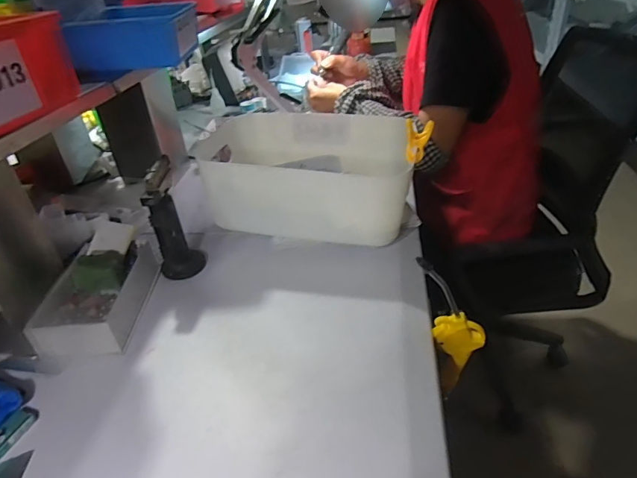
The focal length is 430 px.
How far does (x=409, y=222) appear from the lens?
641 millimetres

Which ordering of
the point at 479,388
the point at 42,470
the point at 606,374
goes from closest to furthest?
the point at 42,470, the point at 479,388, the point at 606,374

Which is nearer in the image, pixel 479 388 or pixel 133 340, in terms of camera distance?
pixel 133 340

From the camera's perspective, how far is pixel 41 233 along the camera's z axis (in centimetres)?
52.6

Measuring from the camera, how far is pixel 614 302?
152.4 cm

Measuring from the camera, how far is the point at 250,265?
23.01 inches

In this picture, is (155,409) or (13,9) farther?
(13,9)

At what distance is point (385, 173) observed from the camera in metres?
0.72

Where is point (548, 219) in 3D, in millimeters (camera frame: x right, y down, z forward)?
(639, -54, 1204)

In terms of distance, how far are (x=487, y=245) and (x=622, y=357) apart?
2.645 ft

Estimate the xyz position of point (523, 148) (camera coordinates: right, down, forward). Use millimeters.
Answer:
(415, -183, 878)

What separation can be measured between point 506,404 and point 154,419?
1044 millimetres

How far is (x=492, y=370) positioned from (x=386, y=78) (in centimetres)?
83.4

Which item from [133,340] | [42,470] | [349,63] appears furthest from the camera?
[349,63]

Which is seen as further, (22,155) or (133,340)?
(22,155)

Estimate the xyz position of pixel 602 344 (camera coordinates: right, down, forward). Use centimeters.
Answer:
(89.6, 33.2, 136.9)

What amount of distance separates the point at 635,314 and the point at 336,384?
1.51 m

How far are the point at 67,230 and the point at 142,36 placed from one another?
27.6 cm

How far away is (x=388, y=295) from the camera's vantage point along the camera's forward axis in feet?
1.72

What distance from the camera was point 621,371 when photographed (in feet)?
4.21

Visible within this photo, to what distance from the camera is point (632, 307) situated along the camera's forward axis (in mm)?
1490

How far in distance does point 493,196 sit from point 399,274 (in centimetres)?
46.8

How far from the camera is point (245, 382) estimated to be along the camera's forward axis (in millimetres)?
427
